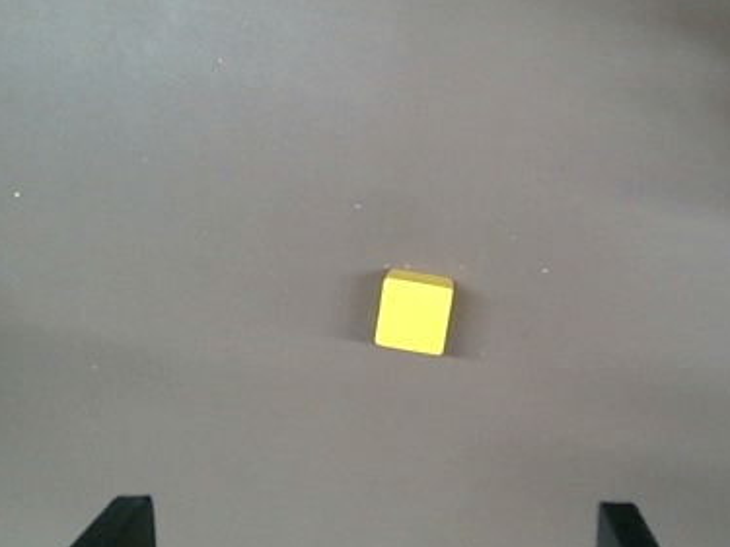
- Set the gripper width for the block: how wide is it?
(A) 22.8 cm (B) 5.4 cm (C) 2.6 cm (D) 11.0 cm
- (B) 5.4 cm
